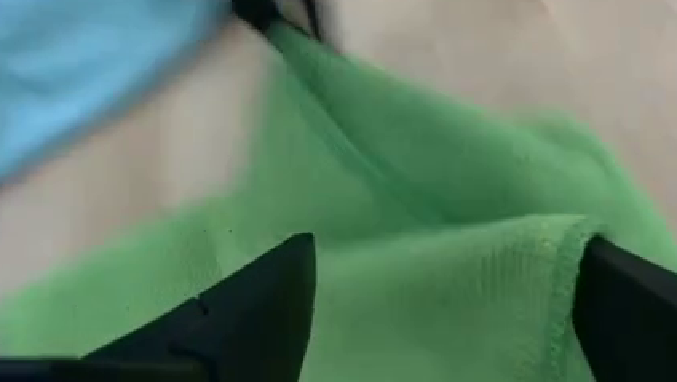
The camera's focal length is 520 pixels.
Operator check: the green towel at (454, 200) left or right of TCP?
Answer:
right
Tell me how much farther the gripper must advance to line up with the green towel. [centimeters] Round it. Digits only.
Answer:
6
